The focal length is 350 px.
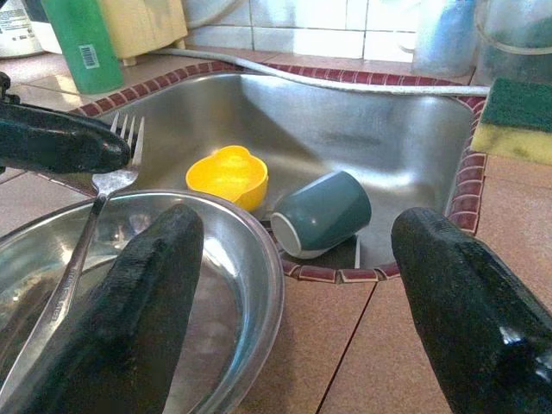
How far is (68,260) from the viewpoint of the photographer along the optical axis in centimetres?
18.2

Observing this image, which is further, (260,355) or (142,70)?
(142,70)

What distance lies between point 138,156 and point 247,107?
36.8 centimetres

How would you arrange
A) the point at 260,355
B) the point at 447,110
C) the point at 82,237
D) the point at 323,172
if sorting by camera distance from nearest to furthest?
the point at 260,355 → the point at 82,237 → the point at 447,110 → the point at 323,172

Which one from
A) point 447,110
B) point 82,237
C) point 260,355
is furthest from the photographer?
point 447,110

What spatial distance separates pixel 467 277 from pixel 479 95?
1.174ft

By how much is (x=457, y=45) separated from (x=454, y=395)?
1.383 ft

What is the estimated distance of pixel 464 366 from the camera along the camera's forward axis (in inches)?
2.62

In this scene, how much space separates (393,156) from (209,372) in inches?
15.57

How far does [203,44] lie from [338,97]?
12.44 inches

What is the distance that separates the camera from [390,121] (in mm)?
441

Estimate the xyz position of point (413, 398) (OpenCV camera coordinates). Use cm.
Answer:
(5.0, 7.1, 12.6)

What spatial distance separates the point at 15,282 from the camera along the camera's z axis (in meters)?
0.166

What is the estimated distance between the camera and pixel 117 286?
0.064 meters

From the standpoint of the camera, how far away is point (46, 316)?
6.03 inches

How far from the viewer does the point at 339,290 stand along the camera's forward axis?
0.169 m

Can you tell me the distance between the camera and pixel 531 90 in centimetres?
28.9

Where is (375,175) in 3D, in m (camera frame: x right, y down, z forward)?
(0.138, -0.038, 0.488)

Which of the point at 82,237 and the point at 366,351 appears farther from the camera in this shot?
the point at 82,237

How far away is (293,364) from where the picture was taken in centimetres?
14.0

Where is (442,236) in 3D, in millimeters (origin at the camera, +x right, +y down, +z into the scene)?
(37, 8, 77)

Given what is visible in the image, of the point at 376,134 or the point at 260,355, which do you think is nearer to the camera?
the point at 260,355

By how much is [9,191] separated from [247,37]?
1.462ft
